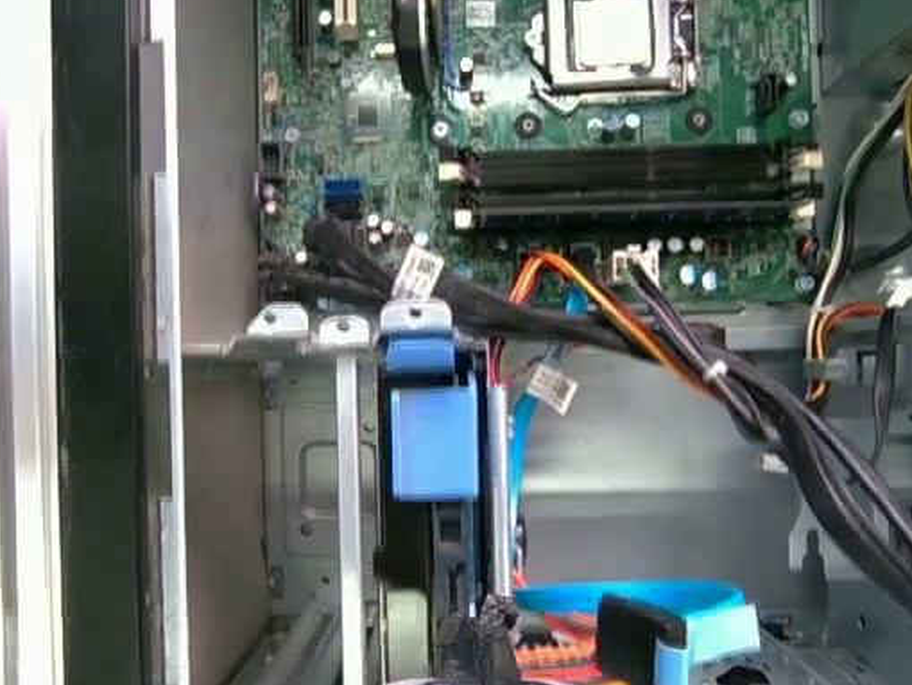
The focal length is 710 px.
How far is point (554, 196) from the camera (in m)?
0.306
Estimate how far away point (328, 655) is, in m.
0.262
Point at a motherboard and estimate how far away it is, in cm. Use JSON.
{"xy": [484, 97], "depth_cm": 31.4}
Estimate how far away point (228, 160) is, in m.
0.277
